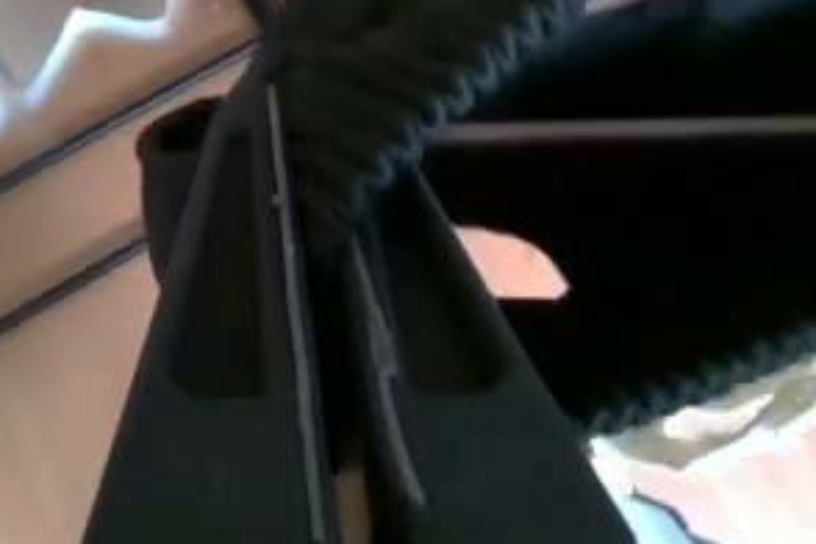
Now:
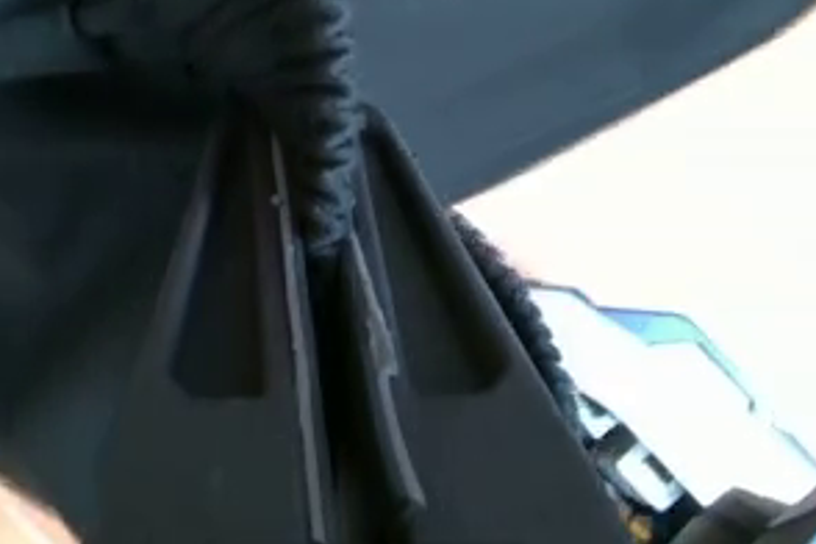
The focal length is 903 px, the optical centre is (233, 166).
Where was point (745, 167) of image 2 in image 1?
out of view
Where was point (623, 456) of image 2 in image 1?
out of view
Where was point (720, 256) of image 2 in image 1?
[802, 514]
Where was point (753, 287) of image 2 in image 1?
out of view
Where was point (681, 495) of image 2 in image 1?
out of view
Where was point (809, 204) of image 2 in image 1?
out of view
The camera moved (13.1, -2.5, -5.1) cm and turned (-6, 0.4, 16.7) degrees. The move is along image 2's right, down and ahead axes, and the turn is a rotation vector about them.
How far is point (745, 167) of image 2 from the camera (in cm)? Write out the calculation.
Same point in image 1: out of view, so can't triangulate
Estimated depth: about 122.4 cm
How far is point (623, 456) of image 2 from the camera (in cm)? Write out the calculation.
Same point in image 1: out of view, so can't triangulate
Estimated depth: about 99.1 cm
